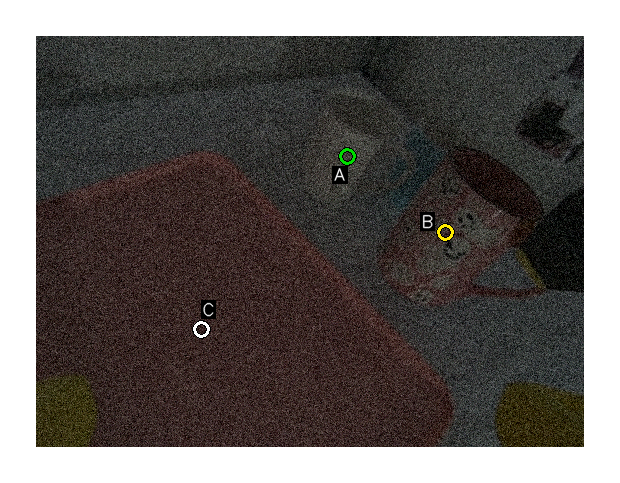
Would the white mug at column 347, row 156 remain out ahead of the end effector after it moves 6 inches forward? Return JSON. {"value": true}
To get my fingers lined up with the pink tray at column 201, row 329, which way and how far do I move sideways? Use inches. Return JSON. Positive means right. {"right_in": -3.2}
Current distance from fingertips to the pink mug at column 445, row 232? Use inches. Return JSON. {"value_in": 9.8}
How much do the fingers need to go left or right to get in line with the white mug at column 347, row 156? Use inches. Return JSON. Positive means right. {"right_in": 1.9}
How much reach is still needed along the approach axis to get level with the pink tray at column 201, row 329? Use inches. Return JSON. {"value_in": 8.1}
